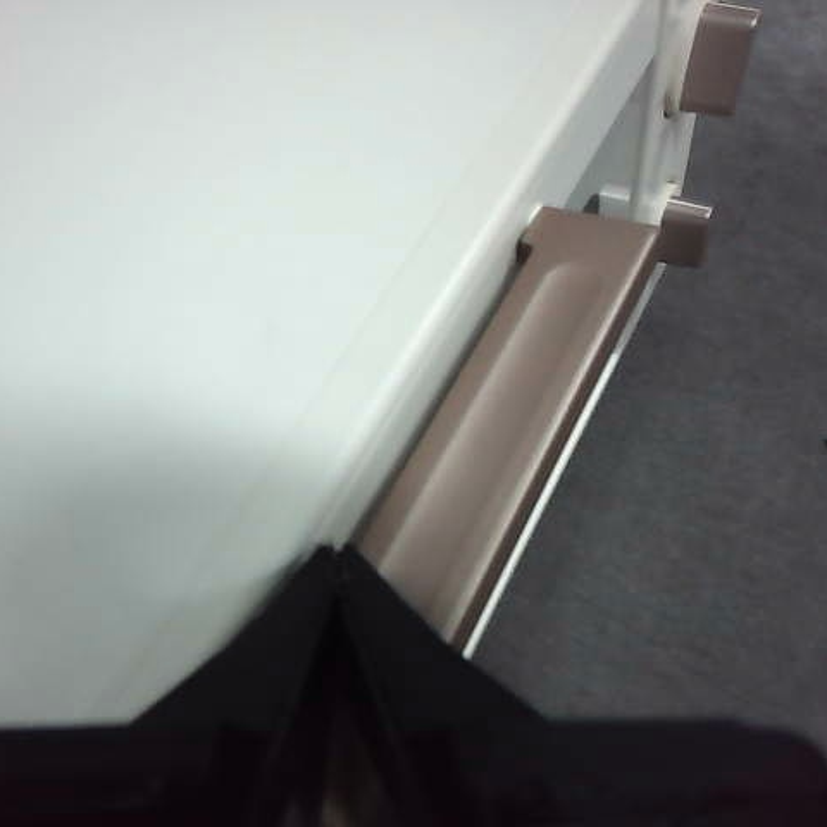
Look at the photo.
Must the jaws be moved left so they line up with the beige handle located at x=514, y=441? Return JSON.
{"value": false}
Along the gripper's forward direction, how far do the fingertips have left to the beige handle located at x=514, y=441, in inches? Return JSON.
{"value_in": 1.2}
